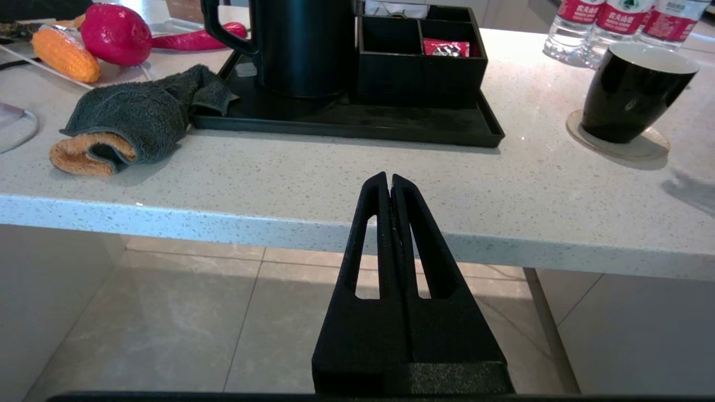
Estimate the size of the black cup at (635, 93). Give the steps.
Actual span ≈ 12.3 cm
Opposite edges: (611, 141), (659, 47)
Span in the image = √((659 - 611)² + (141 - 47)²) = 106 px
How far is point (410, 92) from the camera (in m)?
0.479
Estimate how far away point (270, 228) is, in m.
0.316
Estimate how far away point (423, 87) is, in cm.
47.5
